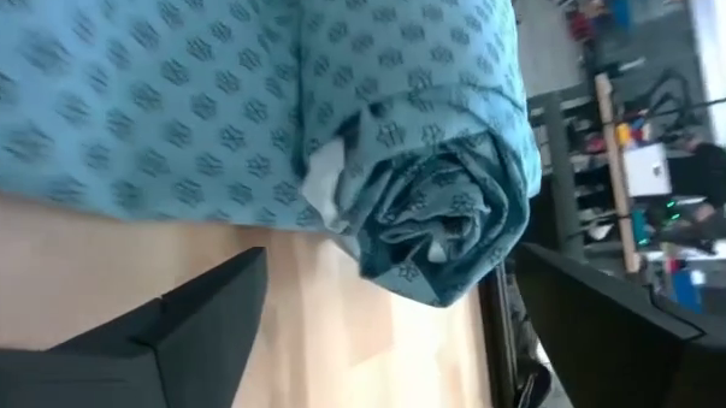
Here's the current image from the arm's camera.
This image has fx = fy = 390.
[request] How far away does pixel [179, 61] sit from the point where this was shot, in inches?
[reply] The camera is separated from pixel [179, 61] by 5.8 inches.
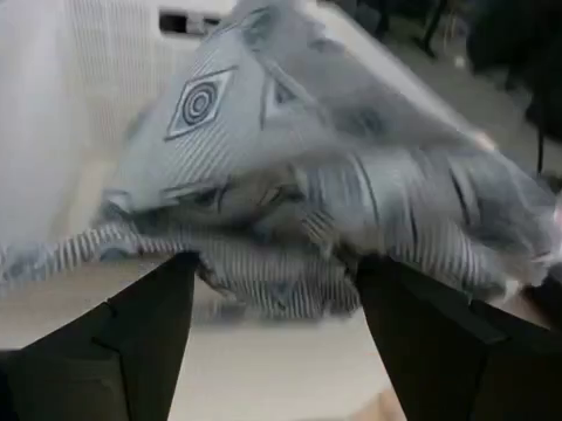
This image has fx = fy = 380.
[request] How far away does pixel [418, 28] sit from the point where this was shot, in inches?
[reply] The camera is separated from pixel [418, 28] by 160.5 inches.
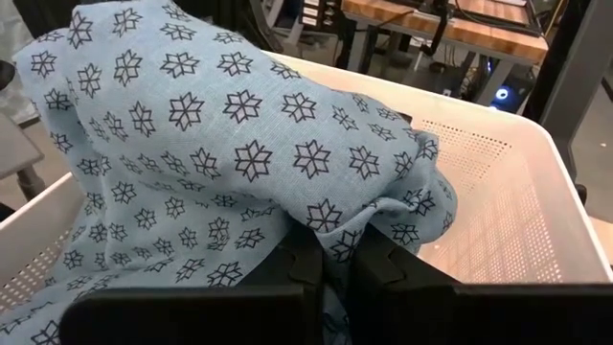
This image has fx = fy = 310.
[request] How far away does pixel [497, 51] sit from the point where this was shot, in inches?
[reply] The camera is separated from pixel [497, 51] by 44.3 inches.
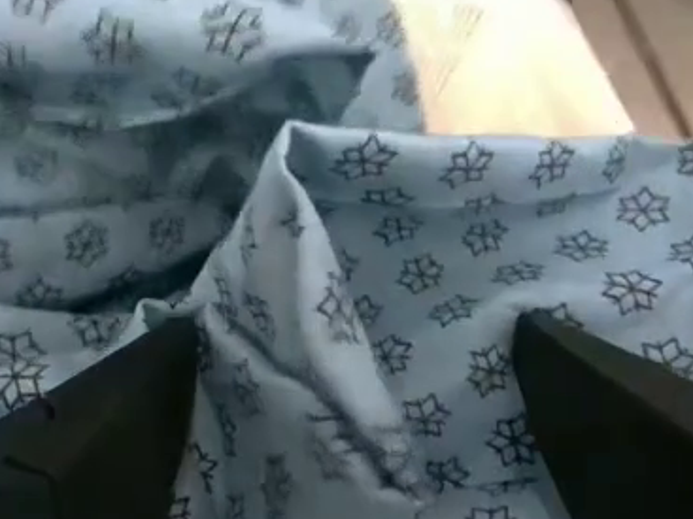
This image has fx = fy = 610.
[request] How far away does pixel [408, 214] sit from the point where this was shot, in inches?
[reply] The camera is separated from pixel [408, 214] by 4.7 inches.
